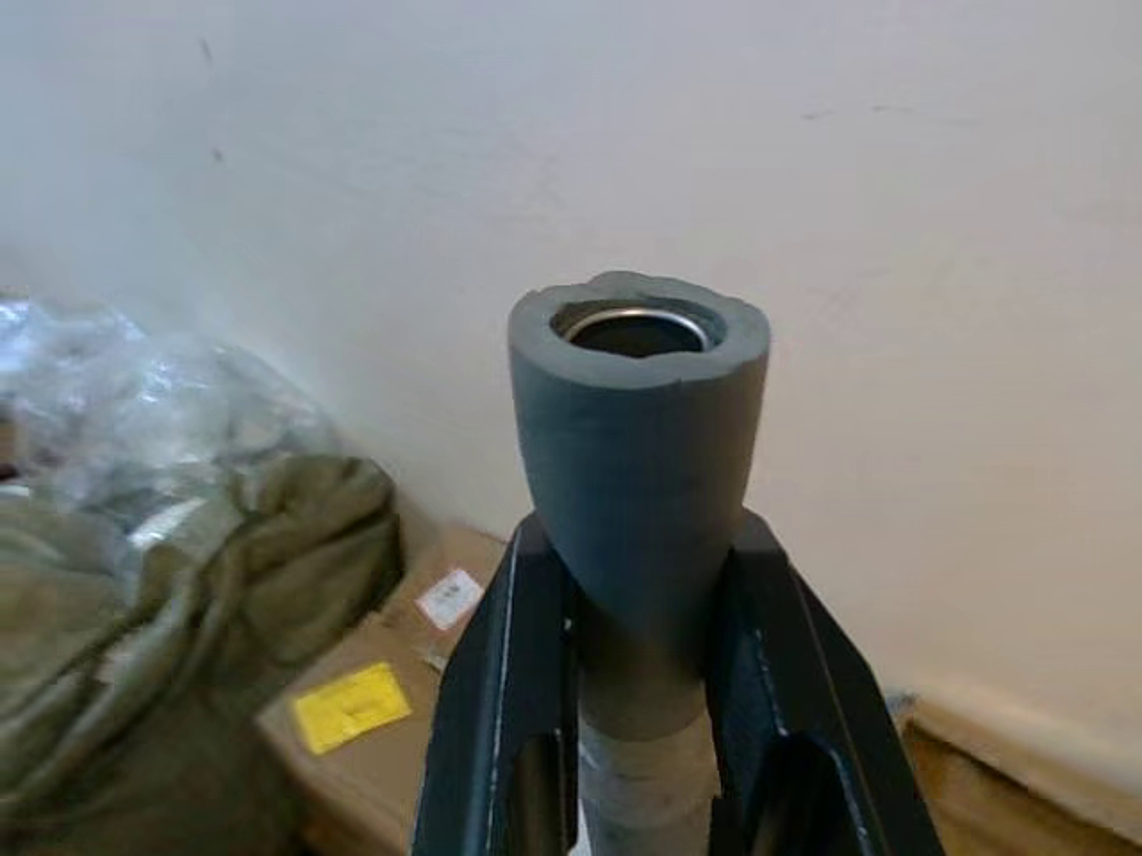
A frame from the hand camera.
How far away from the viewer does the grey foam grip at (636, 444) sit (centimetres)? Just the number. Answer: 6.6
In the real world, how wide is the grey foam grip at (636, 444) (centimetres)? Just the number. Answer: 2.4
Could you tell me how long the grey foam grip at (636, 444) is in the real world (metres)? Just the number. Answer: 0.037
